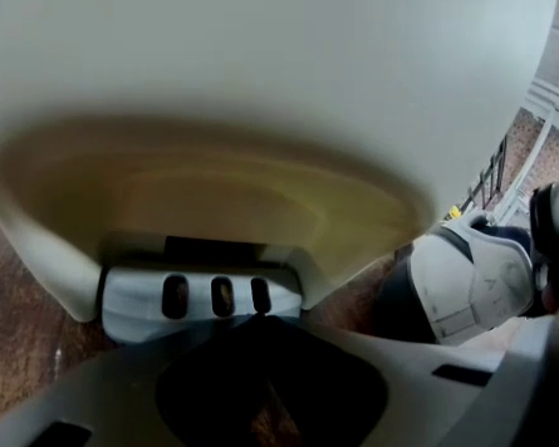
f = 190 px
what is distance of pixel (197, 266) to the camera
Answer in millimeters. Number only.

105

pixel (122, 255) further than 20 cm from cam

No.

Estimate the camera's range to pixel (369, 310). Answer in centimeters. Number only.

20.3

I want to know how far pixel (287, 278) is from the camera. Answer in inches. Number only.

4.8

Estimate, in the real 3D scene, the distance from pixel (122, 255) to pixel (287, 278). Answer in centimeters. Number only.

10.9

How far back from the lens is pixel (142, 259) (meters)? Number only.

0.100

